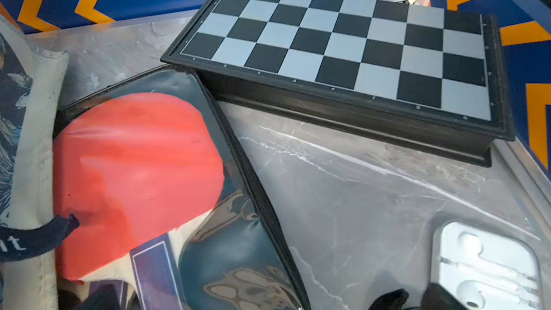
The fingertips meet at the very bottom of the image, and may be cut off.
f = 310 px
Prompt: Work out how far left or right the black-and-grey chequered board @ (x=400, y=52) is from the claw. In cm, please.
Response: 12.6 cm right

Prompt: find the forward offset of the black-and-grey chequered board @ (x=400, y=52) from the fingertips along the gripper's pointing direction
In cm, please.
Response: Approximately 23.4 cm

